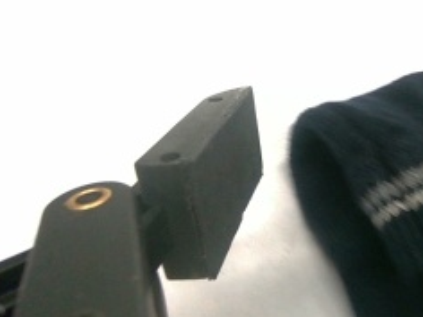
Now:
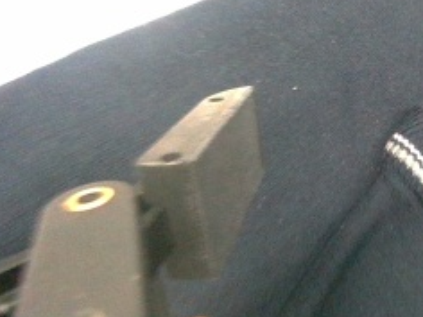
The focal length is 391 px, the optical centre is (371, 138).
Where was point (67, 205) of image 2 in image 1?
on the gripper
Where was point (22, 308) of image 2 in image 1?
on the gripper
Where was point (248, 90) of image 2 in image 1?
on the gripper
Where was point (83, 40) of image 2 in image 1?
out of view
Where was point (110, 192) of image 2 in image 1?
on the gripper
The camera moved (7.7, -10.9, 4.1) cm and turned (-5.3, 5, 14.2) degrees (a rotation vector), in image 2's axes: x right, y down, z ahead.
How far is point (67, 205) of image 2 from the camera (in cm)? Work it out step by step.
In image 1: it moves with the camera, so can't triangulate
Depth ~ 6.8 cm
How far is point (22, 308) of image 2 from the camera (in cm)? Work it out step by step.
In image 1: it moves with the camera, so can't triangulate
Depth ~ 5.1 cm
